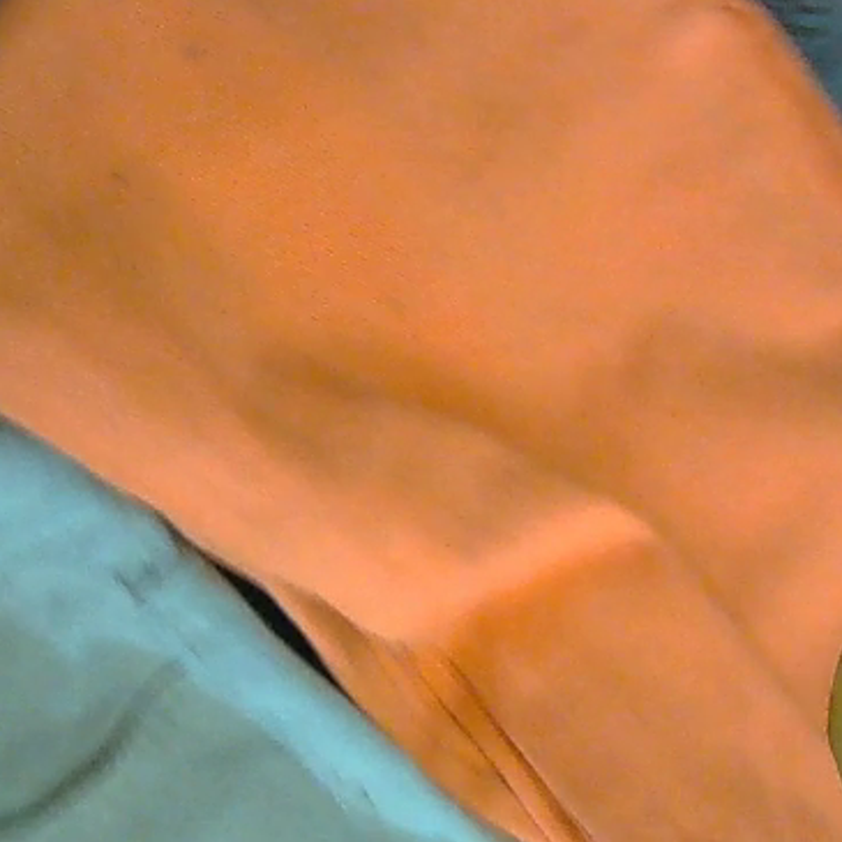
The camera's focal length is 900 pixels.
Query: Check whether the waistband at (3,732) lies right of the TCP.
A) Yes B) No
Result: B) No
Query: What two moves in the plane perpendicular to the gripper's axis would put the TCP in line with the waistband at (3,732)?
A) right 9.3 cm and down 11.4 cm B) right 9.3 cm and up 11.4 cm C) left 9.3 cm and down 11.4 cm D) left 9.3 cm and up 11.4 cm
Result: C) left 9.3 cm and down 11.4 cm
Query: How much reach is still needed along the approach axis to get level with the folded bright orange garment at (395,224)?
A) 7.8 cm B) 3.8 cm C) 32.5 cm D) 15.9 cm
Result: D) 15.9 cm
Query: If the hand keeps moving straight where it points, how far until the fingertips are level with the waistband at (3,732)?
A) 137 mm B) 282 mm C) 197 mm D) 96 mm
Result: D) 96 mm
